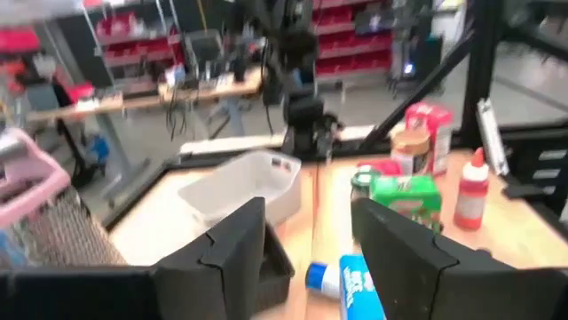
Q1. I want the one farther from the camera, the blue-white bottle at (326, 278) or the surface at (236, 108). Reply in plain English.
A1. Of the blue-white bottle at (326, 278) and the surface at (236, 108), the camera is farther from the surface at (236, 108).

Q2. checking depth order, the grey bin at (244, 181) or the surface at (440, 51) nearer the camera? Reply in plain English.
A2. For the grey bin at (244, 181) versus the surface at (440, 51), closer to the camera is the grey bin at (244, 181).

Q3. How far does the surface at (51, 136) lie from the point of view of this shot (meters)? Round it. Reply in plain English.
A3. The camera depth at the surface at (51, 136) is 2.5 m.

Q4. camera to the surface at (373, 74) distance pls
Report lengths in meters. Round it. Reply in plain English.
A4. The distance from the camera to the surface at (373, 74) is 4.3 m.

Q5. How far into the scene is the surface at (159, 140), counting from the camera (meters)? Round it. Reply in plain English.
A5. From where the picture was taken, the surface at (159, 140) is about 3.4 m away.

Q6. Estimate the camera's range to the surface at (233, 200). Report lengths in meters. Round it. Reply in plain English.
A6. The distance from the camera to the surface at (233, 200) comes out to 0.6 m.

